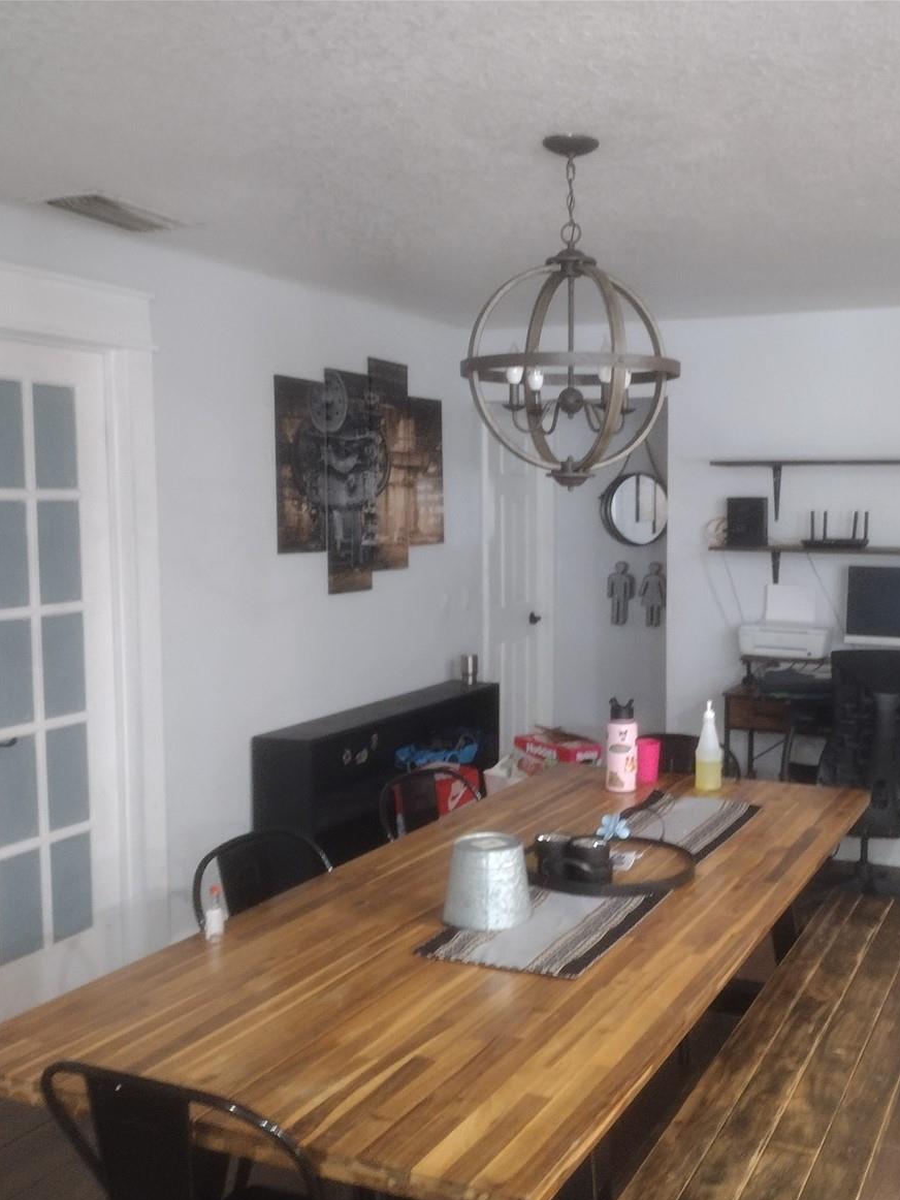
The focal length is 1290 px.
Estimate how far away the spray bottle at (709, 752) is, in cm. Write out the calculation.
Endpoints: (709, 700), (708, 793)
Physical size ≈ 27.7 cm
Apparent size = √((709 − 708)² + (793 − 700)²) = 93 px
Depth = focal length × physical size / apparent size = 1290 × 27.7 / 93 = 384.2 cm
